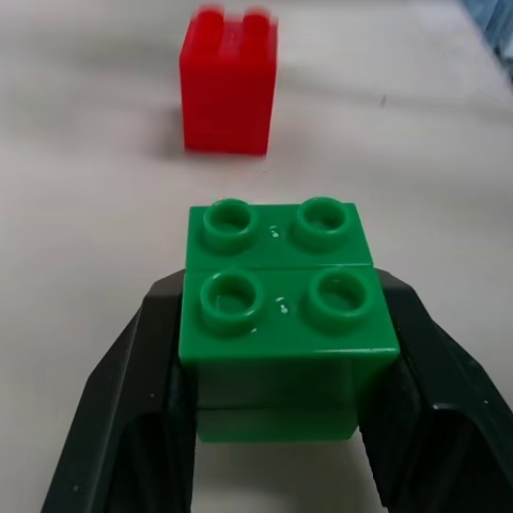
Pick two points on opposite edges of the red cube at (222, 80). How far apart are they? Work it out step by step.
Actual size ≈ 3.4 cm
Edge pixels: (179, 78), (275, 84)
Size in the image = √((275 - 179)² + (84 - 78)²) = 96 px
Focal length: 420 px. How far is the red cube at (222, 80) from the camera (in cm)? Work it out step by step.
Distance = focal length × actual size / size in the image = 420 × 3.4 / 96 = 14.9 cm
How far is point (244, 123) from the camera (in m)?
0.158
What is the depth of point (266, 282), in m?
0.073
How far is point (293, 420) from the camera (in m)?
0.079
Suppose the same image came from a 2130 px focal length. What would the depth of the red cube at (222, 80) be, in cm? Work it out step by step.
Distance = focal length × actual size / size in the image = 2130 × 3.4 / 96 = 75.4 cm
